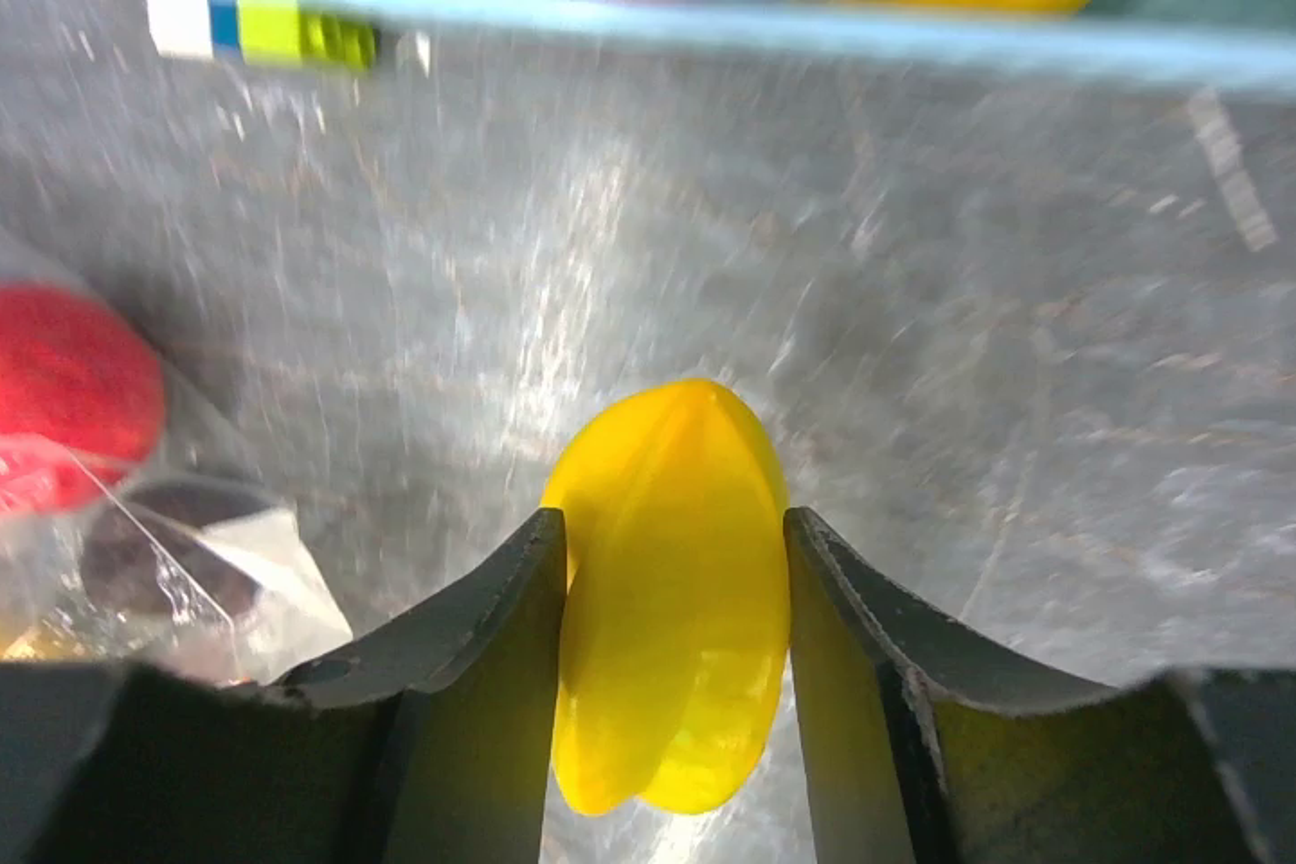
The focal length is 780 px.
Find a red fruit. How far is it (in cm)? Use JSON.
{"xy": [45, 382], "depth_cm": 23.5}
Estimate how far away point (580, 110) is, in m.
0.23
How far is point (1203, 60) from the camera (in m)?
0.19
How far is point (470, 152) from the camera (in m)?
0.24
